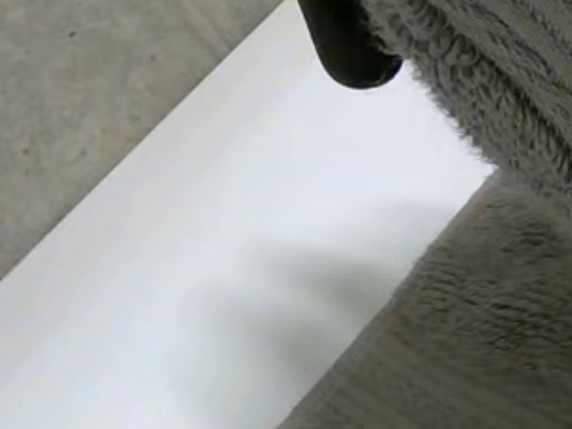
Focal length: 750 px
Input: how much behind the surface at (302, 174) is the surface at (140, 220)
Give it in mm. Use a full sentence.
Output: Taking the surface at (302, 174) as the reference, the surface at (140, 220) is farther away by 92 millimetres.
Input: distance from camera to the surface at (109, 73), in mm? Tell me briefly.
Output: The surface at (109, 73) sits 553 millimetres from the camera.
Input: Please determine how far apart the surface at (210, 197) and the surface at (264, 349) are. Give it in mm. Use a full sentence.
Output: A string stretched from the surface at (210, 197) to the surface at (264, 349) would measure 147 millimetres.
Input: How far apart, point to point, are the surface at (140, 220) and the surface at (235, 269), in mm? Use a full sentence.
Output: The actual distance between the surface at (140, 220) and the surface at (235, 269) is close to 132 millimetres.
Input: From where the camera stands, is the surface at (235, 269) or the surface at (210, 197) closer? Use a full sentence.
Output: Of the surface at (235, 269) and the surface at (210, 197), the shallower in depth is the surface at (235, 269).
